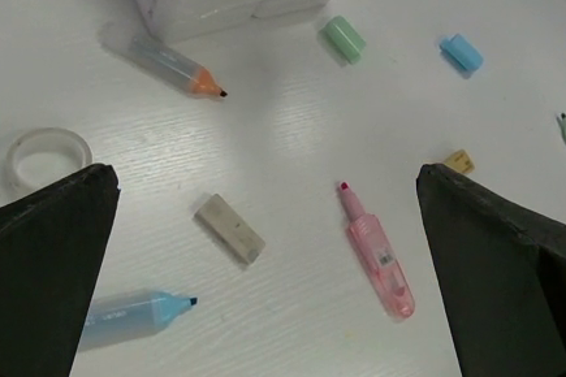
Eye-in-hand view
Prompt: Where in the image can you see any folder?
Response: I don't see the folder anywhere in the frame.

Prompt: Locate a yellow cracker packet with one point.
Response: I'd need a view that shows the yellow cracker packet, and this one doesn't.

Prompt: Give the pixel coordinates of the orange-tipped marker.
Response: <176, 65>

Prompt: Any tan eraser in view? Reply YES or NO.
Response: YES

